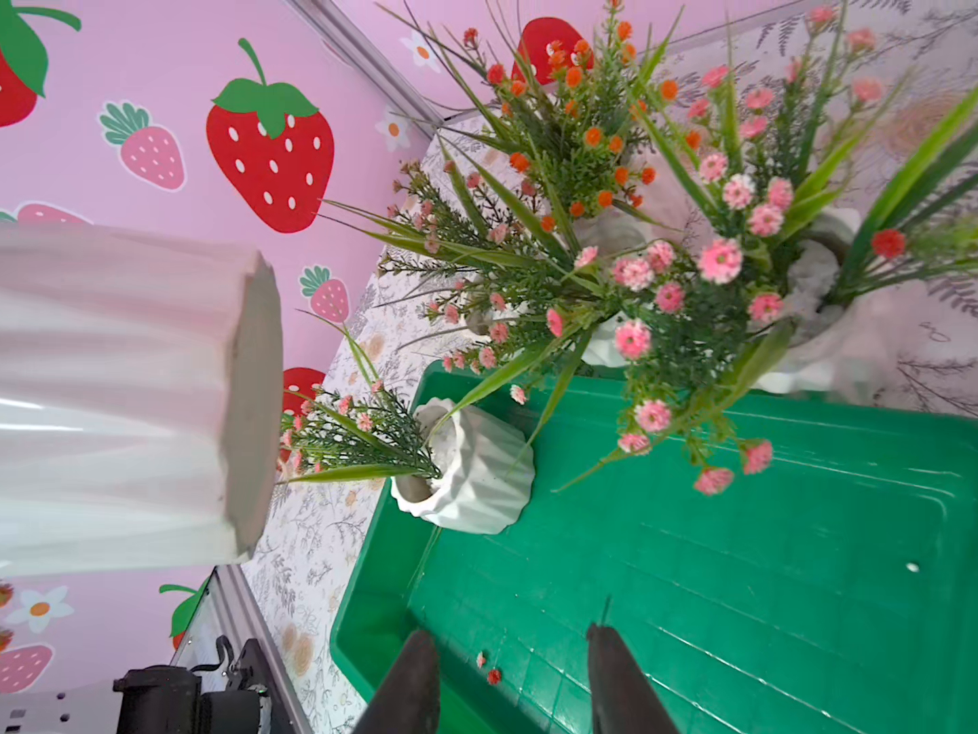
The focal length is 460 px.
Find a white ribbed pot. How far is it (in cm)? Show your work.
Pixel: (478, 496)
Edges: (433, 523), (518, 430)
Apparent size = √((518 - 433)² + (523 - 430)²) = 126 px
Physical size ≈ 9.4 cm
Distance from the camera = focal length · physical size / apparent size = 460 · 9.4 / 126 = 34.3 cm
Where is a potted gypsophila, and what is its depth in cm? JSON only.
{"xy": [451, 456], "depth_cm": 35.1}
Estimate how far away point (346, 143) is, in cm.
71.9
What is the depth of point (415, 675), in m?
0.080
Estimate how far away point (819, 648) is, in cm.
22.5
